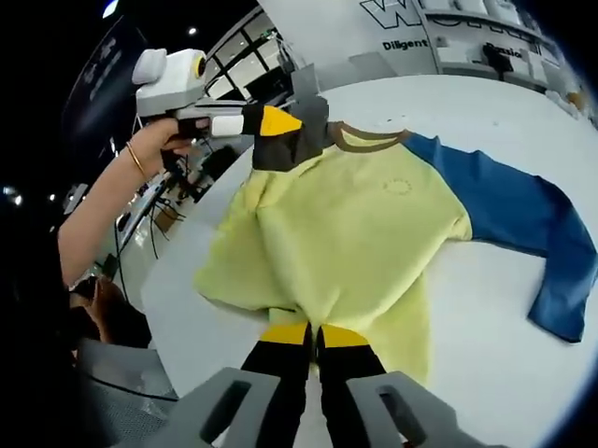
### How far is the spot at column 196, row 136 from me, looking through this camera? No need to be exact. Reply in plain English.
About 159 millimetres.

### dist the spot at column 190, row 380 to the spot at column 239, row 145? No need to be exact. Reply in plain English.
About 2350 millimetres apart.

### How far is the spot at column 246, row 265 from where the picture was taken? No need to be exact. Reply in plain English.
It's about 233 millimetres away.

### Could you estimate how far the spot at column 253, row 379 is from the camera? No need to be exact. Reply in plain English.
54 millimetres or so.

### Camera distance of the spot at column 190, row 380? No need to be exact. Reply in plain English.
Approximately 161 millimetres.

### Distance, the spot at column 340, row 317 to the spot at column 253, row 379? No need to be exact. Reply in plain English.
My estimate is 87 millimetres.

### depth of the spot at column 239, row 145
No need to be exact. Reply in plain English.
2044 millimetres from the camera.

